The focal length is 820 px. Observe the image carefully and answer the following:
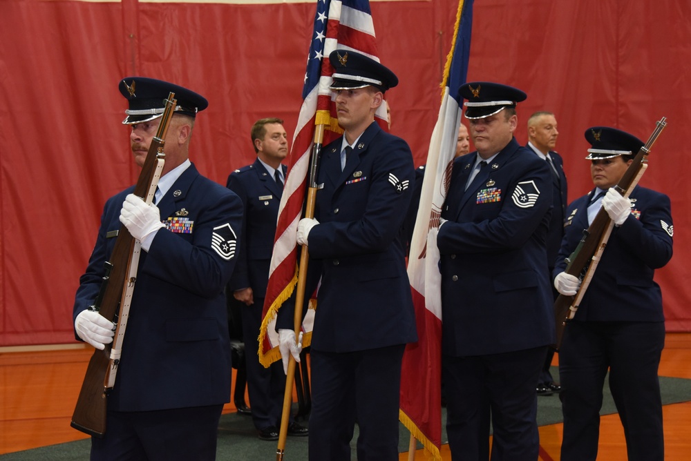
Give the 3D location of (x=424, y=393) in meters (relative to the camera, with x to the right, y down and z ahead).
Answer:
(0.31, 0.64, 3.20)

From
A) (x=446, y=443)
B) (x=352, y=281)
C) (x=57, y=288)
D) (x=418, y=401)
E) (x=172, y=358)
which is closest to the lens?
(x=172, y=358)

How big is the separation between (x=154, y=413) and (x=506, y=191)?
1.56m

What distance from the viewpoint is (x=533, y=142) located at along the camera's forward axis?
5.43 meters

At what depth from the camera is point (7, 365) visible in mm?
6395

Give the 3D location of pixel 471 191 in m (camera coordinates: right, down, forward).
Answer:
(0.48, -0.15, 3.14)

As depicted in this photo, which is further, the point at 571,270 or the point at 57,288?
the point at 57,288

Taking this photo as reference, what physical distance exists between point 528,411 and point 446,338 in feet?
1.31

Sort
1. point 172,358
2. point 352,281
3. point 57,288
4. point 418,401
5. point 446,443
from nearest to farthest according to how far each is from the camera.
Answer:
point 172,358, point 352,281, point 418,401, point 446,443, point 57,288

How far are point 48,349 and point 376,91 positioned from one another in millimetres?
4858

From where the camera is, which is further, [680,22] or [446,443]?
[680,22]

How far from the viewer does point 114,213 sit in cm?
230

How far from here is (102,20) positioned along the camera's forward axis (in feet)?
21.9

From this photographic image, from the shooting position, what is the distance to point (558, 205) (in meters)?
5.17

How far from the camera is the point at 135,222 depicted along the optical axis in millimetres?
2064

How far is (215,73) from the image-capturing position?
6.87 metres

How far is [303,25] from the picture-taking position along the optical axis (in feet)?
22.6

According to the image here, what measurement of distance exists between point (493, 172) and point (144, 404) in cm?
160

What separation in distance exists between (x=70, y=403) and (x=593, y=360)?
3413 mm

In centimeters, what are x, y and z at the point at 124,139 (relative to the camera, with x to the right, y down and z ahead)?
(-183, -76, 679)

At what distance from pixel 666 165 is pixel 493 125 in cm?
453

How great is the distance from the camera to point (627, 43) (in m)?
6.98
